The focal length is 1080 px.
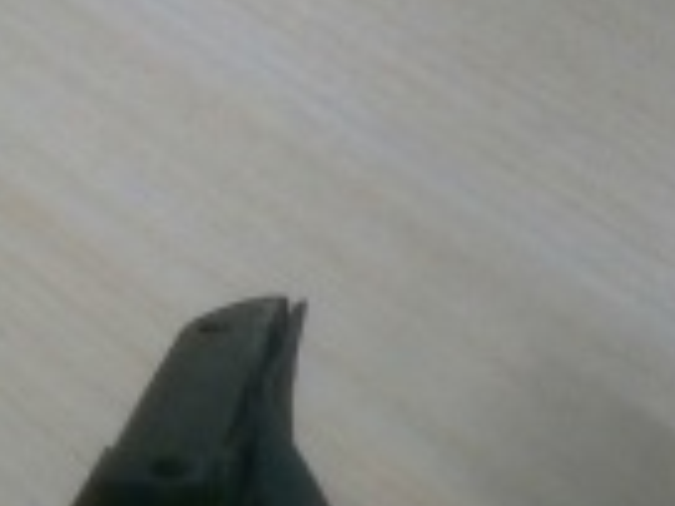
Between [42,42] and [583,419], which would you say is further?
[42,42]

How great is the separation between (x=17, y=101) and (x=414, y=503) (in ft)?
0.24

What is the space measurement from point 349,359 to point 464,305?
15mm

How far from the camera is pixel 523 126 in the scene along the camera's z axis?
0.432 feet

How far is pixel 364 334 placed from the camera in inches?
5.15

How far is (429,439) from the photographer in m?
0.13

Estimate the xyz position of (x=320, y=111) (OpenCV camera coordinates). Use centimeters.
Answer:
(-0.2, -1.8, 13.8)

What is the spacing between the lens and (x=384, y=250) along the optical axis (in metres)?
0.13

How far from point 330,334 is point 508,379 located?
2.2cm

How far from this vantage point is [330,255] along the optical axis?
5.27 inches

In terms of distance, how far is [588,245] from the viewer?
0.13 m

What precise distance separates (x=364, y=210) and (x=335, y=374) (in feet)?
0.07

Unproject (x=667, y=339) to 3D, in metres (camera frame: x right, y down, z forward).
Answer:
(0.038, 0.010, 0.123)

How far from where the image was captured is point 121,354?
0.14 m

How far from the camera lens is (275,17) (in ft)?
0.47

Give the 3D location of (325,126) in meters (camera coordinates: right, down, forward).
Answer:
(-0.001, -0.016, 0.137)

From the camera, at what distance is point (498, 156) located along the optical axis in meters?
0.13

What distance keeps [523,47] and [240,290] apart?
46mm
